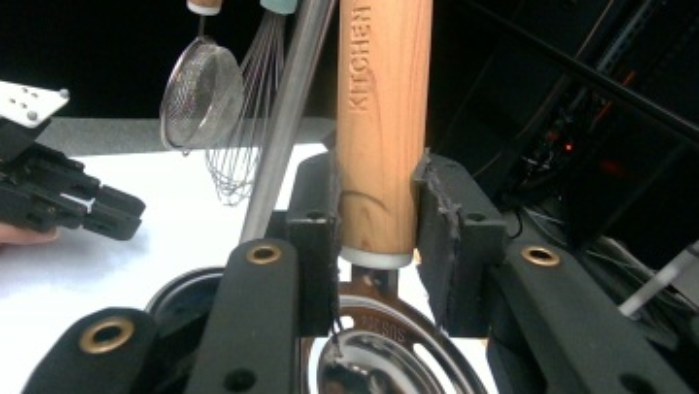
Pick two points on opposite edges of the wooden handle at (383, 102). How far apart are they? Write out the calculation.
Real span ~ 2.1 cm
Opposite edges: (339, 101), (426, 104)
Apparent span = sqrt((426 - 339)**2 + (104 - 101)**2) = 87 px
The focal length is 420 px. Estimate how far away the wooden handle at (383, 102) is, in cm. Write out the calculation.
Depth = focal length * real span / apparent span = 420 * 2.1 / 87 = 10.1 cm
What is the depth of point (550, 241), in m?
1.747
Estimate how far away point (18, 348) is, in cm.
31.1
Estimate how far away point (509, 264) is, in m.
0.071
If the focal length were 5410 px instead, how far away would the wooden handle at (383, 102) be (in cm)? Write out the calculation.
Depth = focal length * real span / apparent span = 5410 * 2.1 / 87 = 130.6 cm
